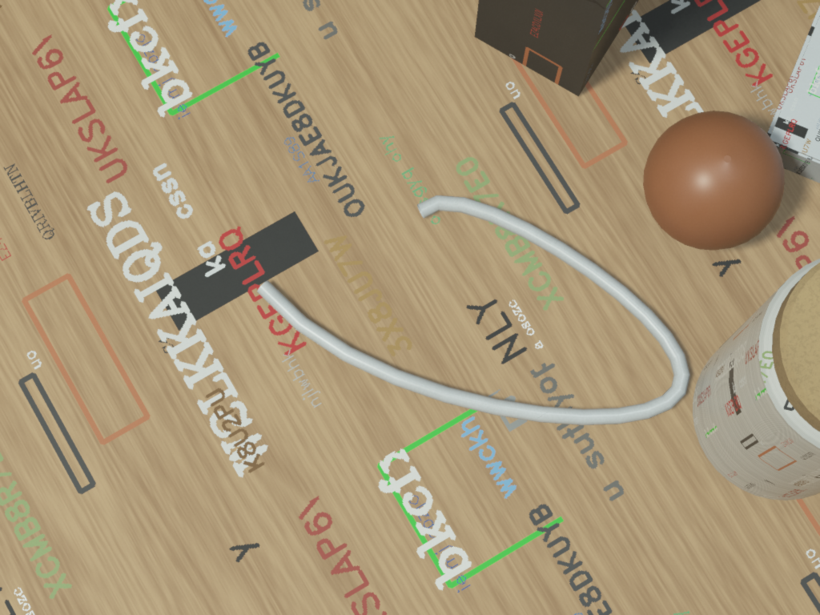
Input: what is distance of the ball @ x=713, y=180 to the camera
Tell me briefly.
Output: The depth is 61.5cm.
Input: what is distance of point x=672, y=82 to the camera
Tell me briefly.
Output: The depth is 68.3cm.
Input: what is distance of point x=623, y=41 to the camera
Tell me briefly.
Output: The depth is 68.7cm.
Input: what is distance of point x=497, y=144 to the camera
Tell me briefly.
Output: The depth is 67.6cm.
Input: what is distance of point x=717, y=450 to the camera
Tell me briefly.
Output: The depth is 61.9cm.
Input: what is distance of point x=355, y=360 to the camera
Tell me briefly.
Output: The depth is 64.9cm.
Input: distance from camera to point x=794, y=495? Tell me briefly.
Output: Looks like 61.8cm.
